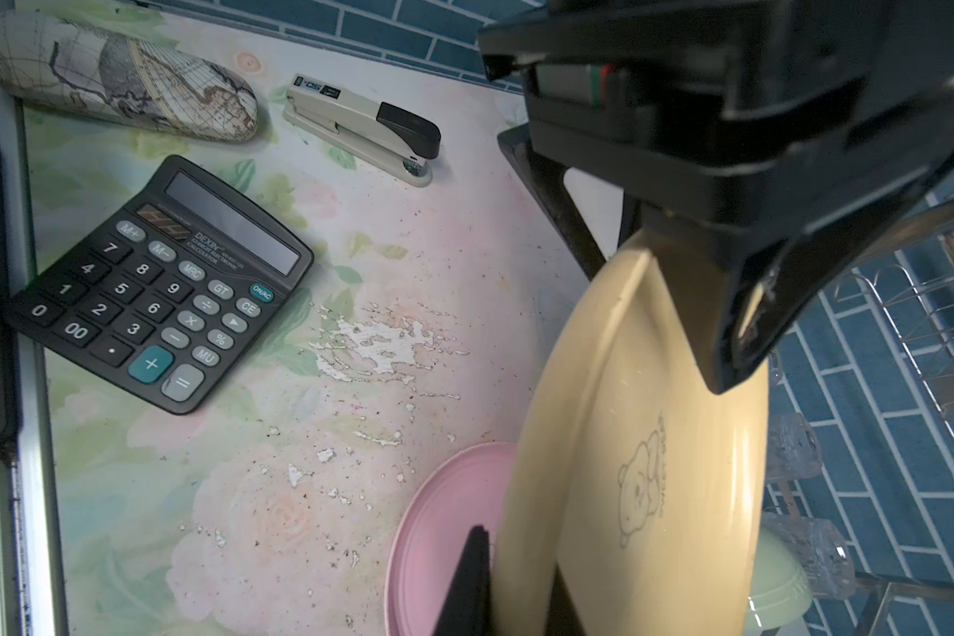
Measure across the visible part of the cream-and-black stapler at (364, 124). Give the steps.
True size ~ 5.5 cm
Opposite edges: (350, 152), (376, 102)
Size in pixels = sqrt((376 - 350)**2 + (152 - 102)**2) = 56 px
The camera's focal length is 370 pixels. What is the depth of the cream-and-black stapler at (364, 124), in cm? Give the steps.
Depth = focal length * true size / size in pixels = 370 * 5.5 / 56 = 36.3 cm
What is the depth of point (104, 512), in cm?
23.2
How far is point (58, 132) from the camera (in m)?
0.278
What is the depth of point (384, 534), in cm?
30.6
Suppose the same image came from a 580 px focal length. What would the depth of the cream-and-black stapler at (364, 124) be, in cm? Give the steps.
Depth = focal length * true size / size in pixels = 580 * 5.5 / 56 = 57.0 cm
